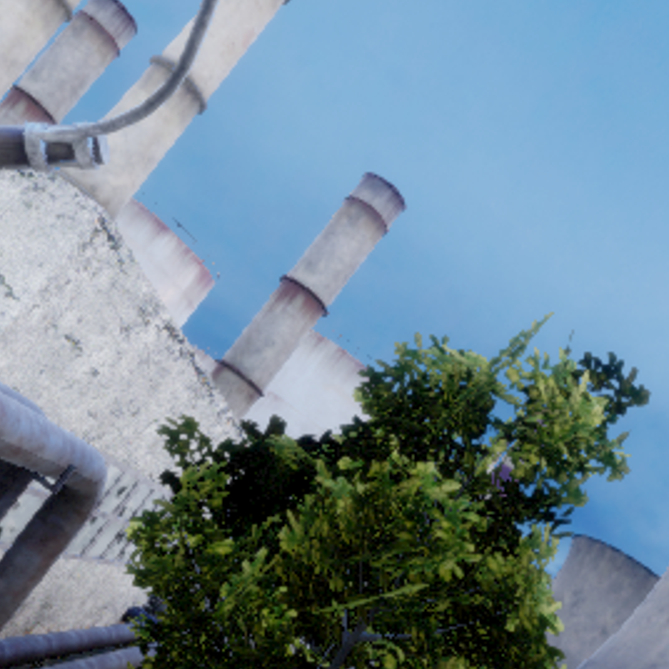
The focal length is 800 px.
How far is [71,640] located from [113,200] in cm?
2009

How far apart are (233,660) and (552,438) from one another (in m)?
4.32

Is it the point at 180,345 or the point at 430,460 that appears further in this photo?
the point at 180,345

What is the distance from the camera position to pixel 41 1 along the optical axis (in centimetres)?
3585

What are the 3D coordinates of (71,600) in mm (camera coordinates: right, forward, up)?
(-6716, 19691, -6857)

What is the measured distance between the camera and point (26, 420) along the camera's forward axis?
25.9ft

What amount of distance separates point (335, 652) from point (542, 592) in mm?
2902

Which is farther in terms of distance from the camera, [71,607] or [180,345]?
[71,607]

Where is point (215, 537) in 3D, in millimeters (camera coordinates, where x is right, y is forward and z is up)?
(-1347, 8868, -2357)

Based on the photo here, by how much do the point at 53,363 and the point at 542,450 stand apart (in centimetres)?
749

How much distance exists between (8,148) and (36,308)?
634 centimetres

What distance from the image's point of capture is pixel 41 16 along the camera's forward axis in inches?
1416

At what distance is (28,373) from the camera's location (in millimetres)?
11906

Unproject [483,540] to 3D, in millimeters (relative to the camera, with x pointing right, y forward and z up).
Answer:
(1943, 10030, -2722)

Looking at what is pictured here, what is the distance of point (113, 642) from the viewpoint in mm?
20731

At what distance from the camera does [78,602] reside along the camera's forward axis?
2035cm

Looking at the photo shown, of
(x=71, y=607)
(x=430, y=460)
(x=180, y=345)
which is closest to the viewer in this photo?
(x=430, y=460)

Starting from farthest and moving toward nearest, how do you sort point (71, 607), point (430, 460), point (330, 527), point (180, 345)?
1. point (71, 607)
2. point (180, 345)
3. point (430, 460)
4. point (330, 527)

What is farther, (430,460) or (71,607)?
(71,607)

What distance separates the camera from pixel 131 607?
25.5 m

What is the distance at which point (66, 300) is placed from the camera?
38.5ft

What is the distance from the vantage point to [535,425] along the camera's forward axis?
9.79m

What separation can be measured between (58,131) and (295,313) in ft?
252
